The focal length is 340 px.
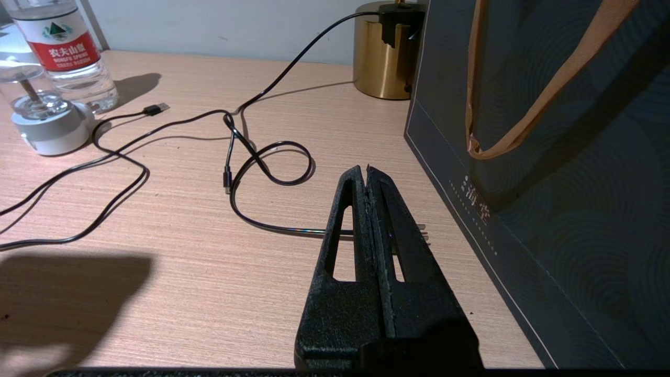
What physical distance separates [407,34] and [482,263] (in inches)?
12.03

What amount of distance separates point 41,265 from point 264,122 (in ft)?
0.91

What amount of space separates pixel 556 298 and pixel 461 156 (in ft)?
0.45

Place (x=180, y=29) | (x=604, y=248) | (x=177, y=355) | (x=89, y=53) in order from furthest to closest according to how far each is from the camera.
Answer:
1. (x=180, y=29)
2. (x=89, y=53)
3. (x=177, y=355)
4. (x=604, y=248)

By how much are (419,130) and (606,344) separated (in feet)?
0.84

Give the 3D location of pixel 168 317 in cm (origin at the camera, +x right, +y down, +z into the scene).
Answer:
(-12.8, 9.6, 25.4)

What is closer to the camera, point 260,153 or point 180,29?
point 260,153

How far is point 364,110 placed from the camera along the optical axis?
0.48 metres

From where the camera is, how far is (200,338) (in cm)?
24.3

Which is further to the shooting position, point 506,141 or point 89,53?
point 89,53

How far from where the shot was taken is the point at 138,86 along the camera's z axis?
1.731 ft

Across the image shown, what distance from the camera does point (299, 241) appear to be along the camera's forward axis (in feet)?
1.03

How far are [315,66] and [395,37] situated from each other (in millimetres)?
185

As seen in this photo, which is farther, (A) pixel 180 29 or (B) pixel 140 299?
(A) pixel 180 29

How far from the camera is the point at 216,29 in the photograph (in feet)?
1.94

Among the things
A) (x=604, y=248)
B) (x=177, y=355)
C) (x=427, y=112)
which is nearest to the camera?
(x=604, y=248)

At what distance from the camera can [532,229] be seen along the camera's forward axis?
231 mm

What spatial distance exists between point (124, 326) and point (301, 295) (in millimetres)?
133

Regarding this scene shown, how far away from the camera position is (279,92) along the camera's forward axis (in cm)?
52.2

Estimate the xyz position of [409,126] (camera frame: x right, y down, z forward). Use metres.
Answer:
(0.087, -0.077, 0.411)

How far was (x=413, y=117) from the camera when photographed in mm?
395

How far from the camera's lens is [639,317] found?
0.17 metres

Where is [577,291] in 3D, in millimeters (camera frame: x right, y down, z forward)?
(144, 61, 201)
